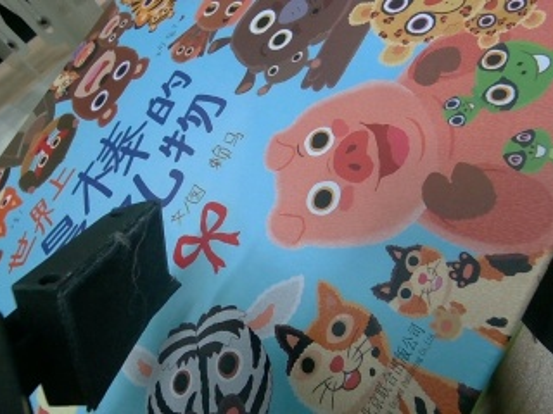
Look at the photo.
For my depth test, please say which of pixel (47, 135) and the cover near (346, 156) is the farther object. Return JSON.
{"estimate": "pixel (47, 135)"}
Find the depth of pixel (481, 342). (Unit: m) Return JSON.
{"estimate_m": 0.064}
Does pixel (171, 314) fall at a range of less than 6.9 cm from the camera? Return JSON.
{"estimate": false}
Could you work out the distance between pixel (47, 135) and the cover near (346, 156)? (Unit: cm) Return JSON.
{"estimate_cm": 17.4}
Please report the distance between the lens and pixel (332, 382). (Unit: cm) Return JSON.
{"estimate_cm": 7.5}
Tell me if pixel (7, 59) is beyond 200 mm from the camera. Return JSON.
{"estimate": true}
